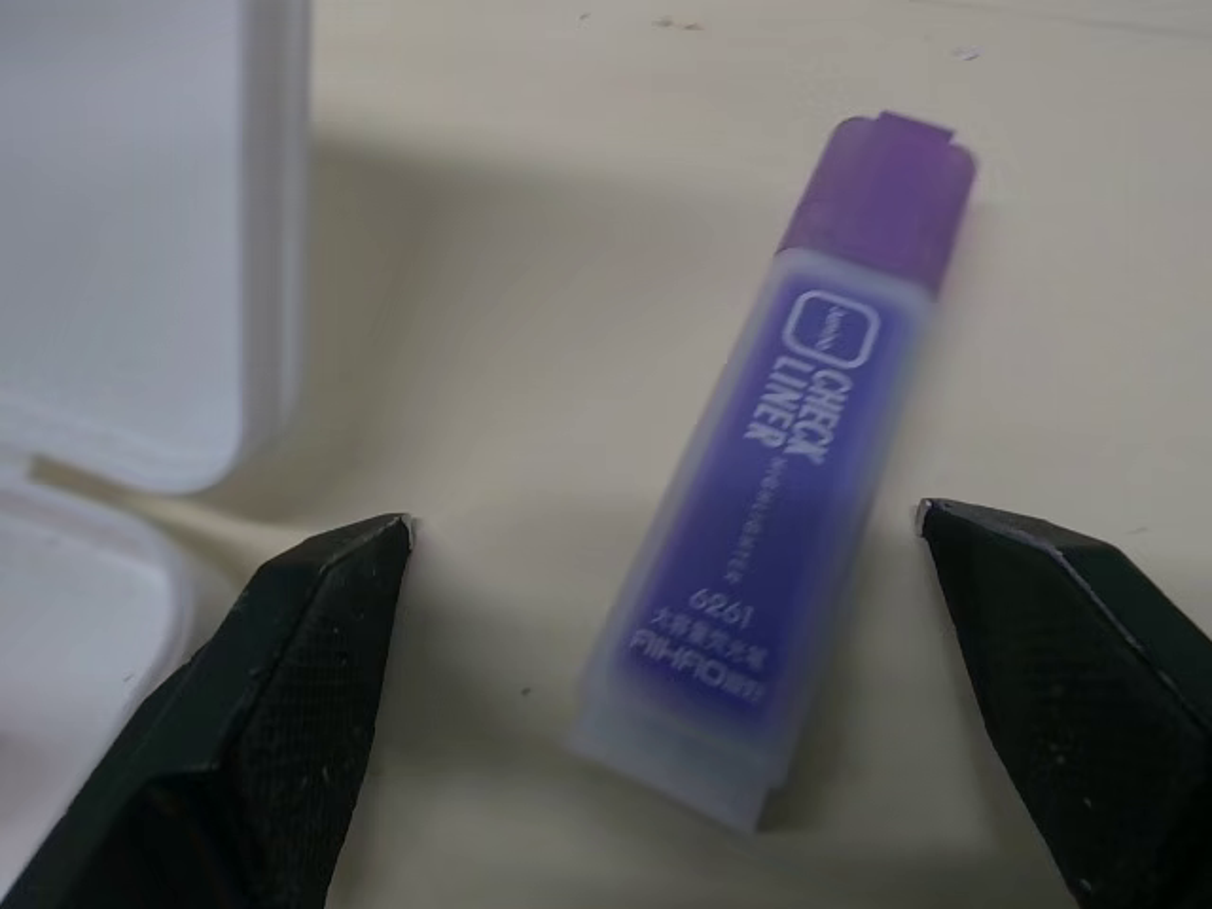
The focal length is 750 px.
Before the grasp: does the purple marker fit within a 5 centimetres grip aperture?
Yes
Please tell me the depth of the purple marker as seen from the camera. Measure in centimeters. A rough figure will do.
About 9 centimetres from the camera.
